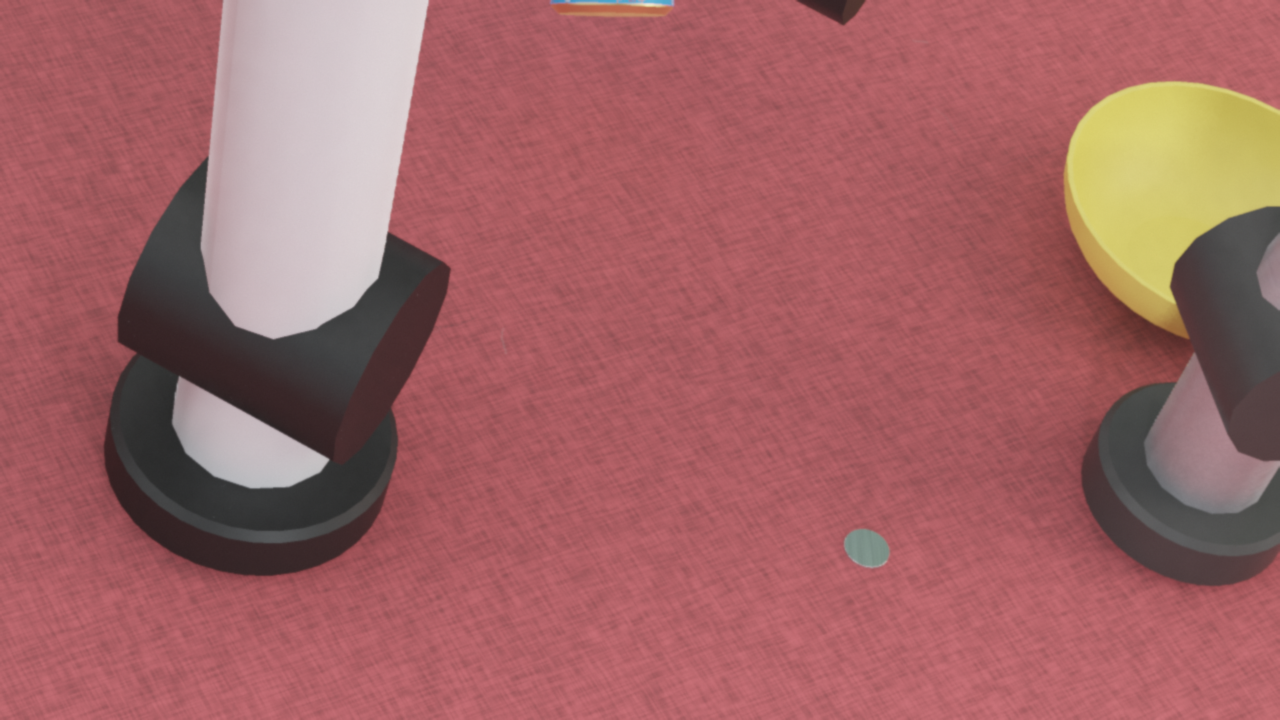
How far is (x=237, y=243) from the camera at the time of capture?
1438mm

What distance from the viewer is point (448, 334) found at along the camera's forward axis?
171.6 cm

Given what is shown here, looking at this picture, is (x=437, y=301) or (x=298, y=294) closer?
(x=298, y=294)

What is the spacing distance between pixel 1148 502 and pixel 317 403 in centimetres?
46.8

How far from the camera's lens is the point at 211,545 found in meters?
1.57

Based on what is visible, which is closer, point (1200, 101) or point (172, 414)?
point (172, 414)

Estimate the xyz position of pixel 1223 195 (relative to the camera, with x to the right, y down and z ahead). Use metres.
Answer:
(0.338, -0.095, 1.911)

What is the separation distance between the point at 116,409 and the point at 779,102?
1.568ft

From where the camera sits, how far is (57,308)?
166.5cm

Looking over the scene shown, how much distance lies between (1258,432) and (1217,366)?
1.56 inches

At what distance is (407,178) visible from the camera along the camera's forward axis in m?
1.78

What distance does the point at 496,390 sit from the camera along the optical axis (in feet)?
5.58

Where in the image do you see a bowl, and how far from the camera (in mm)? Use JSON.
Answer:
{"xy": [1165, 182], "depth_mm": 1907}

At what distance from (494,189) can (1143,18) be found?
1.511 feet

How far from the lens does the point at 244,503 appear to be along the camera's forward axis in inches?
61.85

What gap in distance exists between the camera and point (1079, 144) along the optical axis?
6.097 ft

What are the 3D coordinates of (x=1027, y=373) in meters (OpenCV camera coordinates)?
(0.211, 0.007, 1.798)

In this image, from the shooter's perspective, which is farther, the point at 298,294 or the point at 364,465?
the point at 364,465
